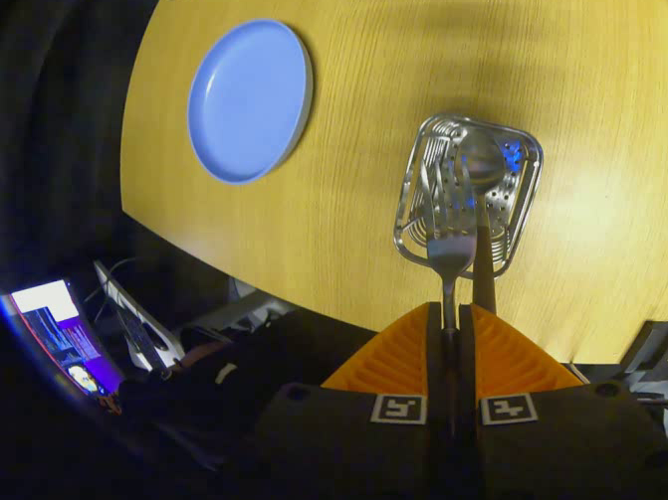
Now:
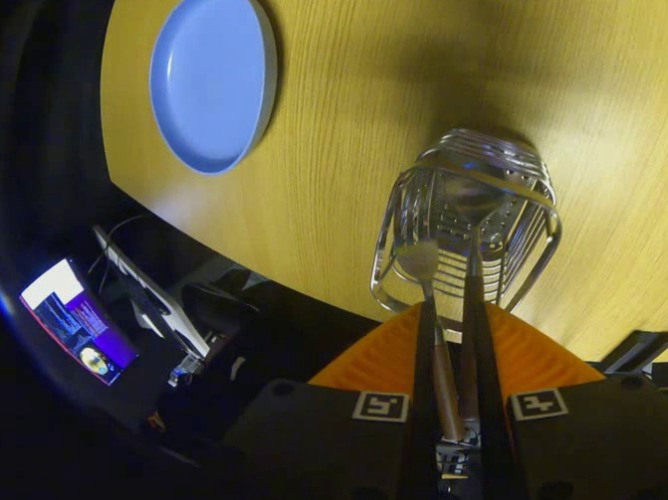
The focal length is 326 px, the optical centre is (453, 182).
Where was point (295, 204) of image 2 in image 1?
[315, 213]
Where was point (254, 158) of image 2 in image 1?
[282, 169]
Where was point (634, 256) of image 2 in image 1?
[625, 235]
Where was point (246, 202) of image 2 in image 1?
[266, 216]
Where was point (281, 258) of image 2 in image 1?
[295, 270]
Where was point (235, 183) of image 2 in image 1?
[260, 194]
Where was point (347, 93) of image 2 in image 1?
[370, 111]
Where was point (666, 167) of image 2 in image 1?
[632, 147]
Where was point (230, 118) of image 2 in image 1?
[261, 134]
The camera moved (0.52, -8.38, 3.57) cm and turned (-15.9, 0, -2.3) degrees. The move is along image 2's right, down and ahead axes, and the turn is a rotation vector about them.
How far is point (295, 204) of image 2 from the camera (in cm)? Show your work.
In image 1: (315, 213)
Lens distortion: too large to triangulate
Depth ≈ 29.3 cm
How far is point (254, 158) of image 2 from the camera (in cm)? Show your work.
In image 1: (282, 169)
Lens distortion: too large to triangulate
Depth ≈ 28.3 cm
